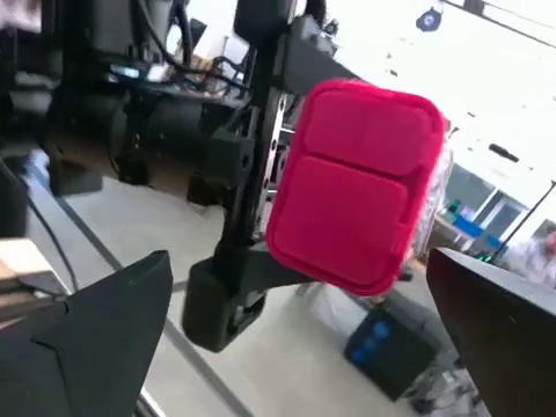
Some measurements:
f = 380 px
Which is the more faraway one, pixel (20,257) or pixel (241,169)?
pixel (20,257)
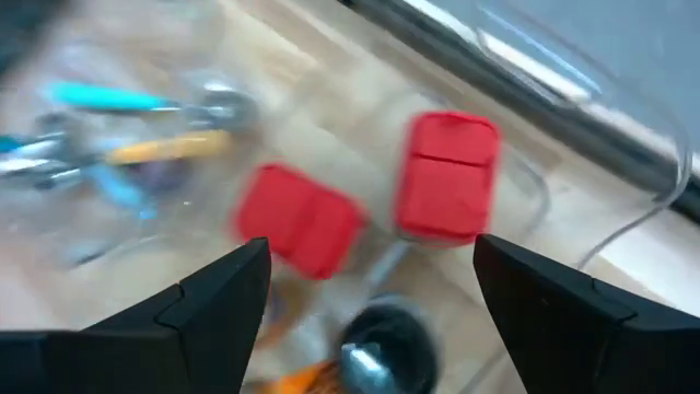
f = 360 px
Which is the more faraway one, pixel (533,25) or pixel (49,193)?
pixel (49,193)
